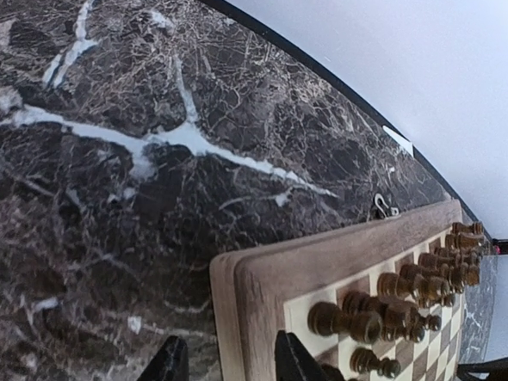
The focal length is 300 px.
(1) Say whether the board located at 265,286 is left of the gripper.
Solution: Nope.
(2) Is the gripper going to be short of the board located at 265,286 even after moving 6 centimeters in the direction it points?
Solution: Nope.
